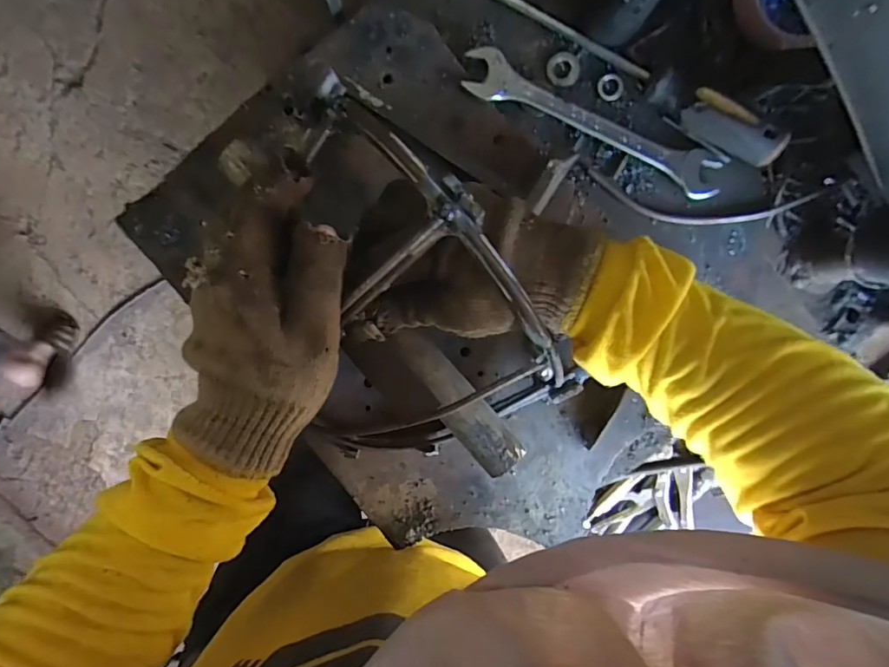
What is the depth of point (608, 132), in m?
0.371
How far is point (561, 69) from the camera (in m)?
0.382
